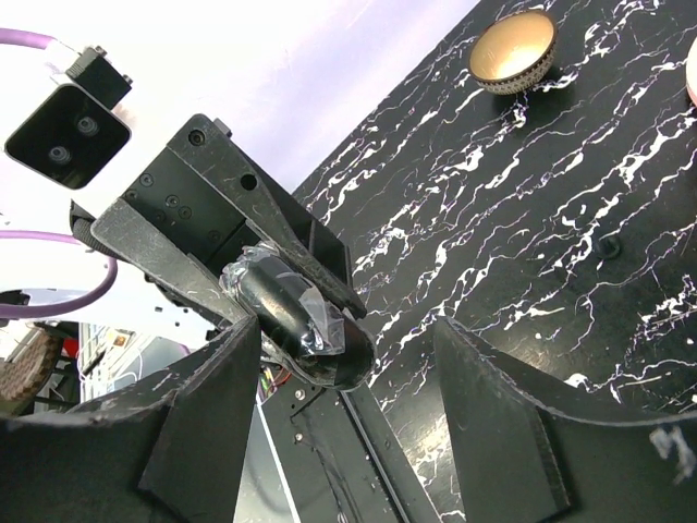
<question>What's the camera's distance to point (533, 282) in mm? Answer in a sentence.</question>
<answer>The range from the camera to point (533, 282) is 468 millimetres.</answer>
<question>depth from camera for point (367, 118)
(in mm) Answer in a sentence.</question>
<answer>The range from the camera to point (367, 118) is 739 millimetres.</answer>
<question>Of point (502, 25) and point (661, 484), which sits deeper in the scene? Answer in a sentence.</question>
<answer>Of point (502, 25) and point (661, 484), the more remote from the camera is point (502, 25).</answer>
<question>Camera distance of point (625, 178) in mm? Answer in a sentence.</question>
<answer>The distance between the camera and point (625, 178) comes out to 453 millimetres.</answer>
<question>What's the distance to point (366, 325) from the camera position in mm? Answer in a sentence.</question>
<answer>The estimated depth of point (366, 325) from the camera is 573 millimetres.</answer>
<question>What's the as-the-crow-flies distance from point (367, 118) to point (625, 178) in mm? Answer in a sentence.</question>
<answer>The actual distance between point (367, 118) and point (625, 178) is close to 424 millimetres.</answer>
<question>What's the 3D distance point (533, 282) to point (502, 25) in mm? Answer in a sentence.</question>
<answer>The estimated distance from point (502, 25) to point (533, 282) is 350 millimetres.</answer>
